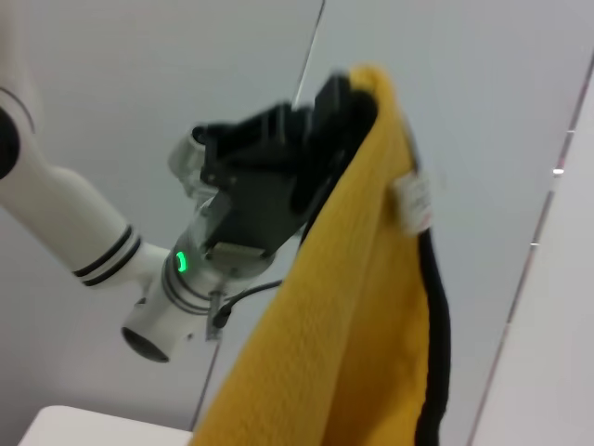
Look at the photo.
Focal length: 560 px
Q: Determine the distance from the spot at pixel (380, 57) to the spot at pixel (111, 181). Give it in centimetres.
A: 37.3
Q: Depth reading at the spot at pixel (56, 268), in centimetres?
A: 69.3
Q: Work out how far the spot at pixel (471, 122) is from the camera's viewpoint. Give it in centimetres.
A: 76.8
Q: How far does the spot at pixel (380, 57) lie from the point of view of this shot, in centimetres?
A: 73.2
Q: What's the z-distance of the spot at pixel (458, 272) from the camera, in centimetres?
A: 79.2
